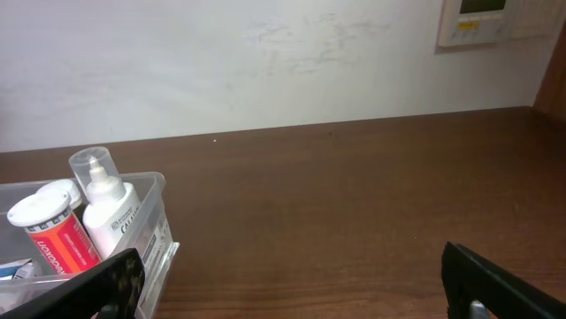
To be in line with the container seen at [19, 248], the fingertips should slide 31.0 centimetres to the left.
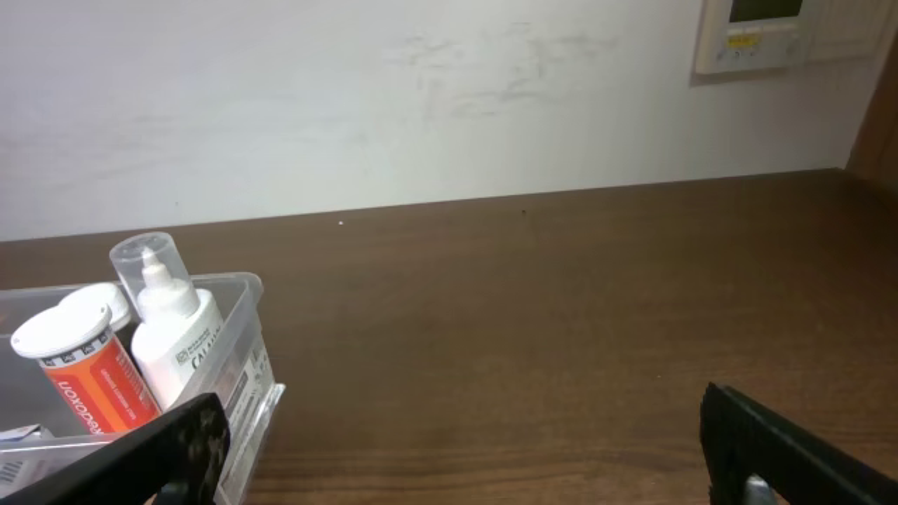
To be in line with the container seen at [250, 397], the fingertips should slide 12.1 centimetres to the left.
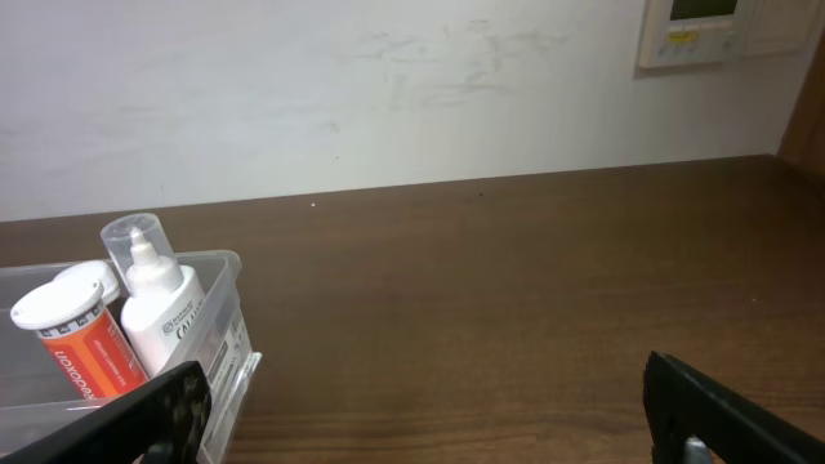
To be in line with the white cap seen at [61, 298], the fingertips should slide 16.5 centimetres to the left.
